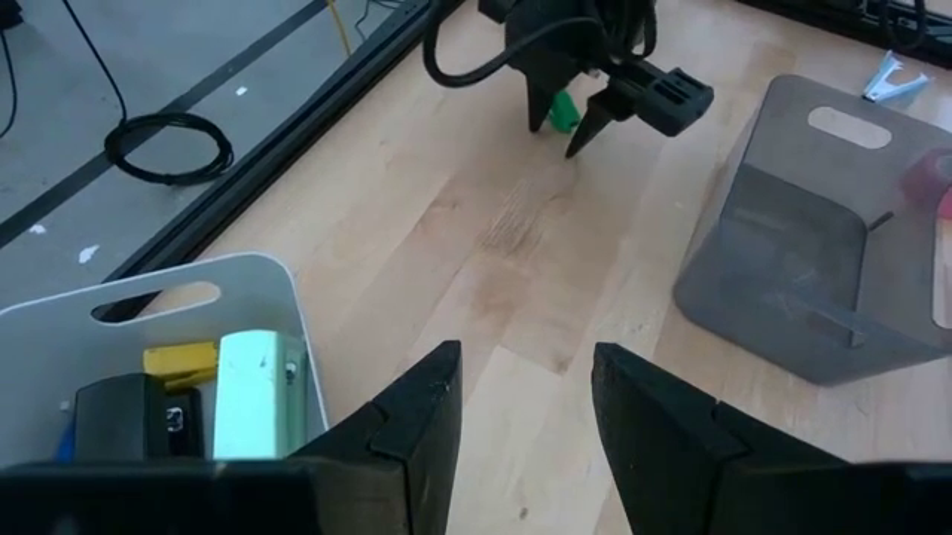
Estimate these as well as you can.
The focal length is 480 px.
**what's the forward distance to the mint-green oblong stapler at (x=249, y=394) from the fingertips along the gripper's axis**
about 9.7 centimetres

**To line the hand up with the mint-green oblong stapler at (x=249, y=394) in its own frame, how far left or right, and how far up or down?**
12.0 centimetres to the left, 7.6 centimetres down

